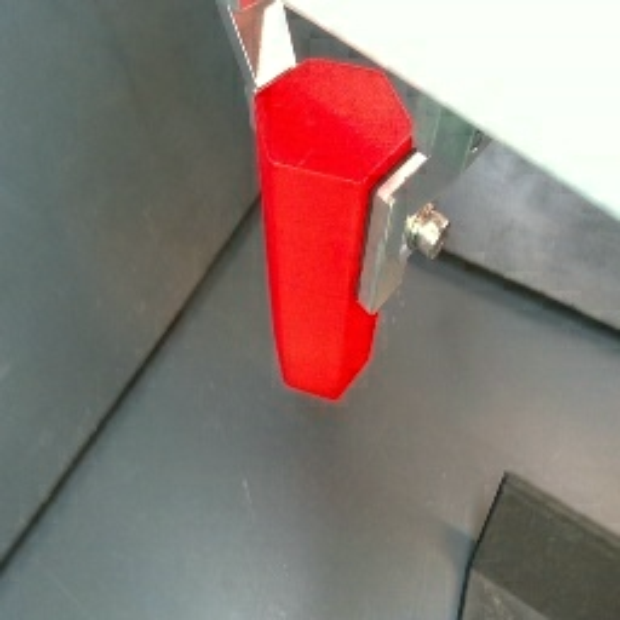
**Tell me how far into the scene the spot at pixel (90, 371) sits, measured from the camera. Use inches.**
8.6 inches.

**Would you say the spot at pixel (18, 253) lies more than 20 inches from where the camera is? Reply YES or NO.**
NO.

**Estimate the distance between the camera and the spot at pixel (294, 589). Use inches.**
7.4 inches.

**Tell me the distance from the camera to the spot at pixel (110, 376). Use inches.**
8.9 inches.

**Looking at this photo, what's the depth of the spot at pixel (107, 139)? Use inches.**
9.2 inches.

